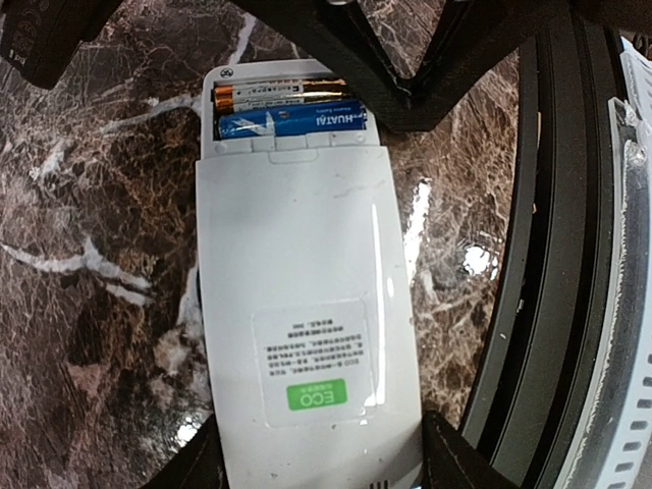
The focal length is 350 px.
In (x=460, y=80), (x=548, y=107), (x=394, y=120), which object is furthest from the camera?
(x=548, y=107)

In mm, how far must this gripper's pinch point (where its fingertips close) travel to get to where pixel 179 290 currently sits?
61

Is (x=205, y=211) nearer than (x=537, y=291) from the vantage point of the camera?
Yes

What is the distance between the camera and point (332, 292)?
0.283 ft

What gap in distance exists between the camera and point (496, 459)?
0.10 metres

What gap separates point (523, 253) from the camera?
11.1cm

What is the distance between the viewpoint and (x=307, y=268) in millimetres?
87

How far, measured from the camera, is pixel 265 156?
92 mm

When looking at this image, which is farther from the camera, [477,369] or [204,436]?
[477,369]

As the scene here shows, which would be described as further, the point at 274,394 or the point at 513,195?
the point at 513,195

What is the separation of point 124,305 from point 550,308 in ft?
0.49

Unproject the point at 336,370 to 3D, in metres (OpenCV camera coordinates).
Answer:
(0.005, 0.031, 0.083)

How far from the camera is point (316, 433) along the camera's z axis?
0.08 meters

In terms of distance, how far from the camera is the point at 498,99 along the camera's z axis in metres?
0.12

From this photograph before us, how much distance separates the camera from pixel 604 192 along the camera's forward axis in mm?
117

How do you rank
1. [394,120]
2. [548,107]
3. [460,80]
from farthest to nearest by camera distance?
[548,107], [394,120], [460,80]

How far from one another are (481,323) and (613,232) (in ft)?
0.27

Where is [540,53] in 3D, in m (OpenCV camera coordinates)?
(0.107, -0.093, 0.127)

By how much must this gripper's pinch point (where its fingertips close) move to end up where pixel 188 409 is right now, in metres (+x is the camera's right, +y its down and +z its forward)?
(-0.042, -0.003, 0.003)

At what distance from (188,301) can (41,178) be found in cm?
7.8

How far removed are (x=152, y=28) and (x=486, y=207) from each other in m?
0.15

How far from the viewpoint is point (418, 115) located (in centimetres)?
9.7

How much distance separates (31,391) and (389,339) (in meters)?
0.13

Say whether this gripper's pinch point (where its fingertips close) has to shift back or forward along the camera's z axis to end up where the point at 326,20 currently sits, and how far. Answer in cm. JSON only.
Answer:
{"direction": "back", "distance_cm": 3.3}

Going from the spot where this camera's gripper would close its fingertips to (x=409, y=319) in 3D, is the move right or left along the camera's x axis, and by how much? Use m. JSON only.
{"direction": "right", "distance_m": 0.021}

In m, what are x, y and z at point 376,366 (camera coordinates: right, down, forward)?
(0.015, 0.030, 0.084)

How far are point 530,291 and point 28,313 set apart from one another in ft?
0.60
